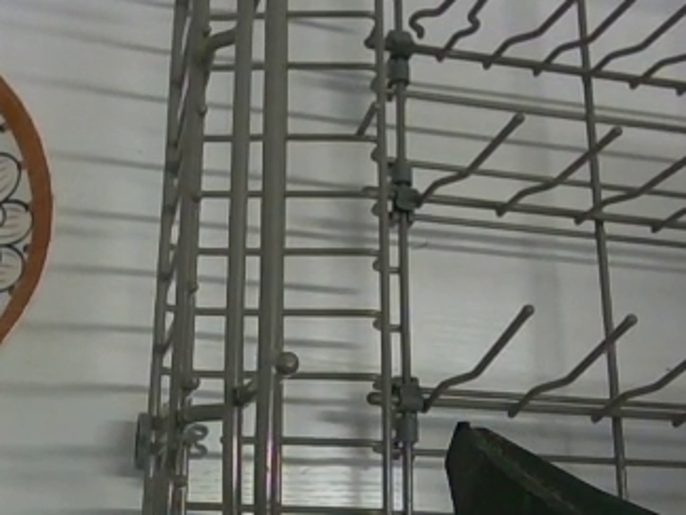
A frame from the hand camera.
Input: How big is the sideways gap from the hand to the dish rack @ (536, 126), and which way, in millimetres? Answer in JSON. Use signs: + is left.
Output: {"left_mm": -177}
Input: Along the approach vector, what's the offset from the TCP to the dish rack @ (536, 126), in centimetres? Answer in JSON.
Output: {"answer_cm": 30.6}
